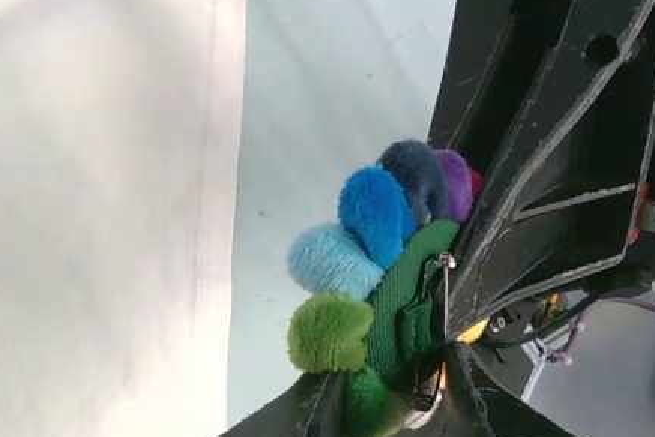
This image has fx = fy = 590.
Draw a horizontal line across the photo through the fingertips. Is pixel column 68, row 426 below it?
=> Yes.
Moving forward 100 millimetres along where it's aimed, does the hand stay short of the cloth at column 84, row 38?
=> yes
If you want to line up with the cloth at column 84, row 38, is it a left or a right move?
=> Hmm, left.
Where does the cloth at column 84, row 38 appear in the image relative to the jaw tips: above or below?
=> In the image, the cloth at column 84, row 38 is above the jaw tips.
